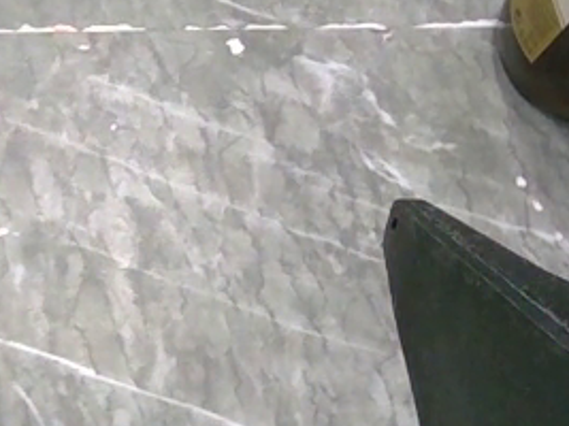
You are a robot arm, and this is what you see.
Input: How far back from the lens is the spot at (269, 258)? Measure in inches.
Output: Approximately 13.6 inches.
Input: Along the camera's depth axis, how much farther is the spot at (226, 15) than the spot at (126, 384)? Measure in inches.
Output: By about 2.0 inches.
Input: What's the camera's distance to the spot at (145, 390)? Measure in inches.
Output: Roughly 12.7 inches.
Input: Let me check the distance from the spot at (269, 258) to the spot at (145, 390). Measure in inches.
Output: Roughly 2.6 inches in a straight line.
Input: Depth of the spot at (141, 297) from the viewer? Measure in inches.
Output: Close to 13.1 inches.
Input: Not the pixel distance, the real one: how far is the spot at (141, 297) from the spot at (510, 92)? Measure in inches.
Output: 6.7 inches or so.
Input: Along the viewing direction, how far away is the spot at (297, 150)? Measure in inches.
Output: 14.2 inches or so.
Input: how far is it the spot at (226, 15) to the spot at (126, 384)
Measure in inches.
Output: Straight line: 6.0 inches.
